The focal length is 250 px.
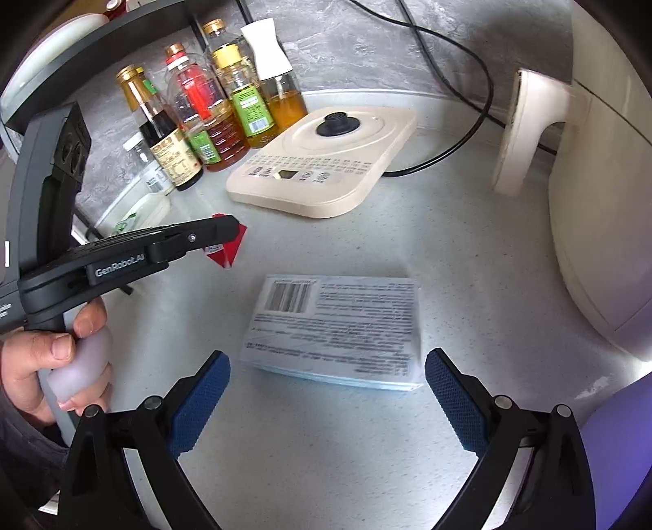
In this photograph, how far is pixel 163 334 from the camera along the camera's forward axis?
0.199 meters

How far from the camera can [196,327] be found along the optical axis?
0.637 ft

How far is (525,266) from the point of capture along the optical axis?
148 mm

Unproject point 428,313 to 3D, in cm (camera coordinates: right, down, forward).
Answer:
(6.7, 2.2, 15.4)

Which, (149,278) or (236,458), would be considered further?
(149,278)

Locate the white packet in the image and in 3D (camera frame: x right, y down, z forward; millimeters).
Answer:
[338, 326], at (7, 26, 140)

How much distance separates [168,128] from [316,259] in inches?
12.88

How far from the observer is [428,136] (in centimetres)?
26.2

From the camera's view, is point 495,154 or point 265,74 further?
point 265,74

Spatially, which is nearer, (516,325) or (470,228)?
(516,325)

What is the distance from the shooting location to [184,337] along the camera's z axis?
0.627 ft

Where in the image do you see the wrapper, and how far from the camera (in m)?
(228, 253), 0.171 m

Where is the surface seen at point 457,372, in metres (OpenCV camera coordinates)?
(0.051, 0.036, 0.083)

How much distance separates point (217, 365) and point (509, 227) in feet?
0.760

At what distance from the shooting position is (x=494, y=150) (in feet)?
0.743

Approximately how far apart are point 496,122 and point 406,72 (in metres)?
0.133

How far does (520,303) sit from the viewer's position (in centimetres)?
13.6

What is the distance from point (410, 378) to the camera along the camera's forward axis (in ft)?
0.377

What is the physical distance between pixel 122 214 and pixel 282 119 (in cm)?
34.4
